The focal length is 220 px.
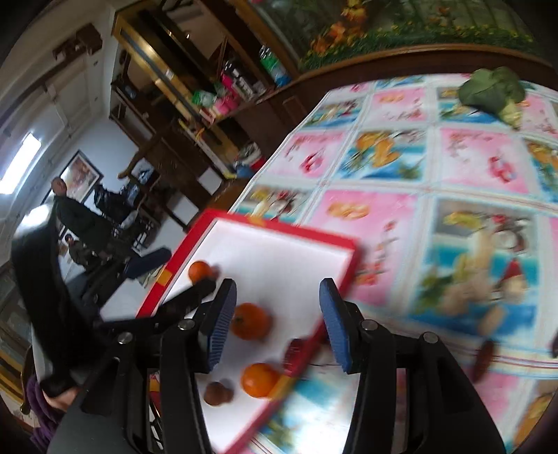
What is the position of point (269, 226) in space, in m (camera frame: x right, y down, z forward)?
(-0.008, -0.004, 0.247)

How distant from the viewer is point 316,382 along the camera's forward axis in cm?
13.5

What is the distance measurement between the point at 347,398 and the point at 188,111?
2.31m

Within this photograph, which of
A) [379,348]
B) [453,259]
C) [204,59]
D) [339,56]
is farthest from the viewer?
[204,59]

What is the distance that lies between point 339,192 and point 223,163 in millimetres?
1972

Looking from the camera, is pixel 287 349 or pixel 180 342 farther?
pixel 287 349

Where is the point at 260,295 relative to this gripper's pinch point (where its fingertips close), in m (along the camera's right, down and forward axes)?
(-0.017, 0.030, 0.083)

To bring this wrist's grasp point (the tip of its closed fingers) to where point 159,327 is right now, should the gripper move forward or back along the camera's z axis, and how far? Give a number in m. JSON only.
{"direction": "back", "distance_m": 0.026}

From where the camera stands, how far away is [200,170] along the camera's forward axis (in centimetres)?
324.7

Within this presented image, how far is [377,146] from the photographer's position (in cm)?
26.6

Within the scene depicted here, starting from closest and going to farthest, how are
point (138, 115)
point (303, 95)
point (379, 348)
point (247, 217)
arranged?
point (379, 348), point (247, 217), point (303, 95), point (138, 115)

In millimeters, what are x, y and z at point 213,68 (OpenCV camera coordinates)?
(-611, -1556, 1578)

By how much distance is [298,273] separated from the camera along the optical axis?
0.677 feet

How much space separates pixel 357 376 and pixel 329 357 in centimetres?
2.9

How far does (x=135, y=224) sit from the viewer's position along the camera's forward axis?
2833 millimetres

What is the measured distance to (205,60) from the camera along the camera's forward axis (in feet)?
4.95

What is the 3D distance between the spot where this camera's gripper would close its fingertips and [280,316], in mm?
70

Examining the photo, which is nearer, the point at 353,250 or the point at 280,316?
the point at 353,250

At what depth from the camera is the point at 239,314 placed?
173 millimetres

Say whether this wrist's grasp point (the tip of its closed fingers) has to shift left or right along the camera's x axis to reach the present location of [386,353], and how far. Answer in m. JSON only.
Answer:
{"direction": "right", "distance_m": 0.037}

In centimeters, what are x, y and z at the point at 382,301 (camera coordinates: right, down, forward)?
(8.5, 5.7, 15.0)

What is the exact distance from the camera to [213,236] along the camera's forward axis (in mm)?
326

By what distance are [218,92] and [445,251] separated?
206.4cm

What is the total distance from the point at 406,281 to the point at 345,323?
0.10 meters

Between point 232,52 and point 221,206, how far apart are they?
138.8 cm

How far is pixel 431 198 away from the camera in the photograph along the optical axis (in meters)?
0.17

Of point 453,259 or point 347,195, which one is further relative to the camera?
point 347,195
